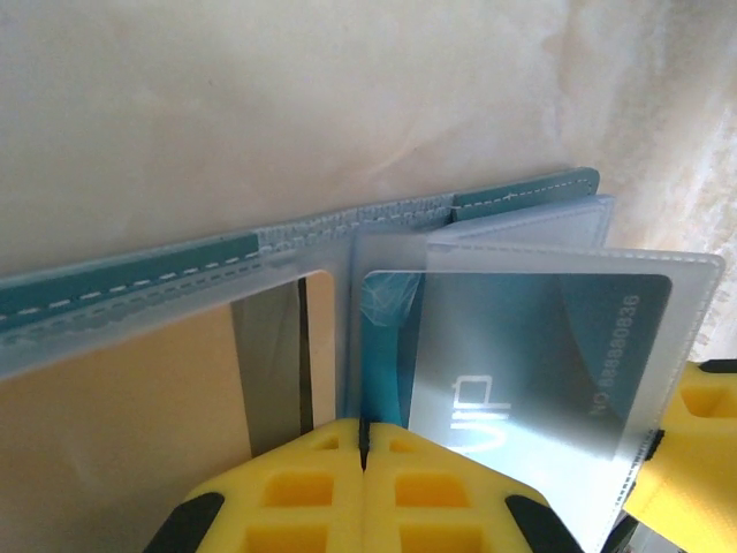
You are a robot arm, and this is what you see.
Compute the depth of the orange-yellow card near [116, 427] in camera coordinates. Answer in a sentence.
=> In camera coordinates, the orange-yellow card near [116, 427] has a depth of 6.0 cm.
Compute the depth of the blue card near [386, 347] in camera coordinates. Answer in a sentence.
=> In camera coordinates, the blue card near [386, 347] has a depth of 8.4 cm.
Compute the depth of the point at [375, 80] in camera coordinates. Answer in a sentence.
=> In camera coordinates, the point at [375, 80] has a depth of 7.4 cm.
